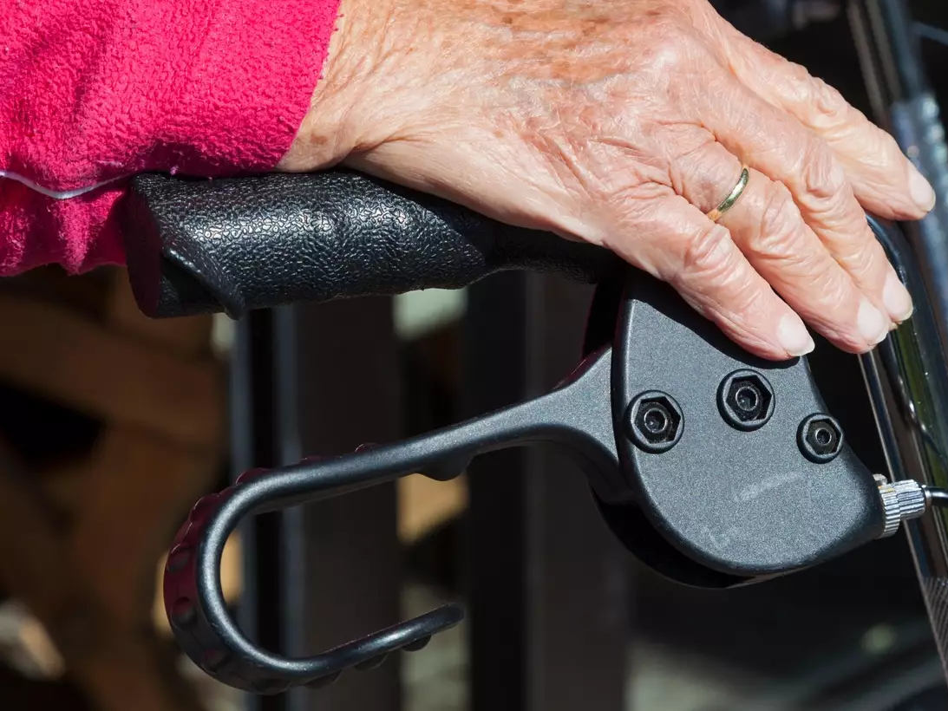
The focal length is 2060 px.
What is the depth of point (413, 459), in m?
0.50
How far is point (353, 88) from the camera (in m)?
0.56
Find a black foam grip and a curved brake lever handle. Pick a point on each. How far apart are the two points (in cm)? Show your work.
Black foam grip: at (317, 243), depth ~ 53.0 cm
Curved brake lever handle: at (359, 472), depth ~ 49.7 cm
Offset in the image plane ~ 5.8 cm
Depth offset = 53.0 - 49.7 = 3.3 cm
Total distance = sqrt(offset in the image plane**2 + depth offset**2) = sqrt(5.8**2 + 3.3**2) = 6.7 cm
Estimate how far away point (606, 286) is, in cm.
57.4
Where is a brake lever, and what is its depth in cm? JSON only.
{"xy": [638, 453], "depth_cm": 53.1}
